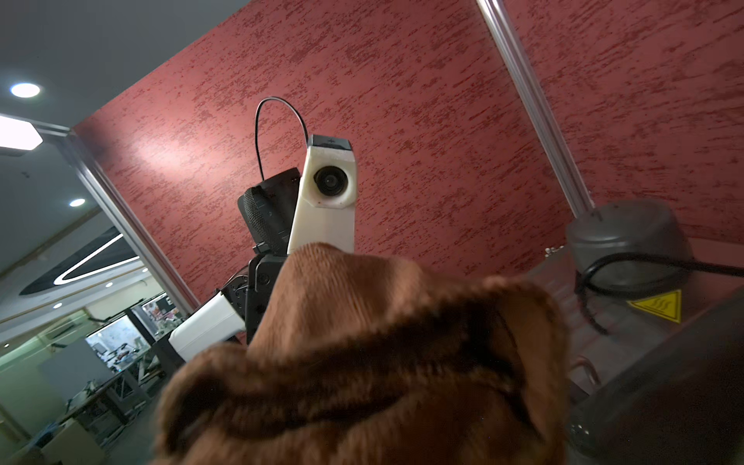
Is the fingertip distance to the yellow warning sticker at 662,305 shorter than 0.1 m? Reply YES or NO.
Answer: NO.
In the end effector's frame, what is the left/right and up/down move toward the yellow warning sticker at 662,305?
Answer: Right: 0.217 m / down: 0.046 m.
